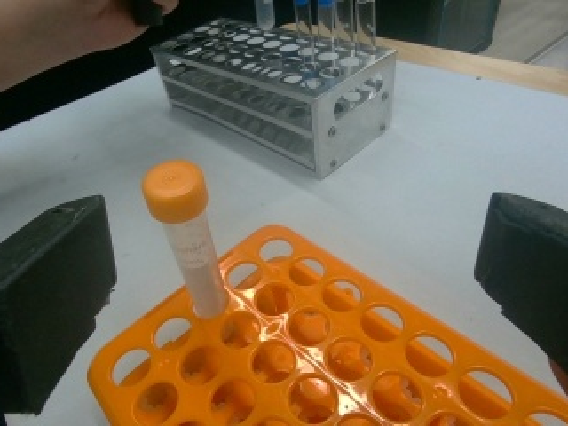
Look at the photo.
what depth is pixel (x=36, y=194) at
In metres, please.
0.359 m
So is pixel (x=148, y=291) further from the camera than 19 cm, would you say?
yes
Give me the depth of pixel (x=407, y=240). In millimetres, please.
266 mm
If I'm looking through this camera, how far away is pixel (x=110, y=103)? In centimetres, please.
48.8 cm
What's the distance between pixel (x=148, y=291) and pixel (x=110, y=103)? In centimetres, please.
32.8 cm
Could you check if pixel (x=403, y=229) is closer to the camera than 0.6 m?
yes
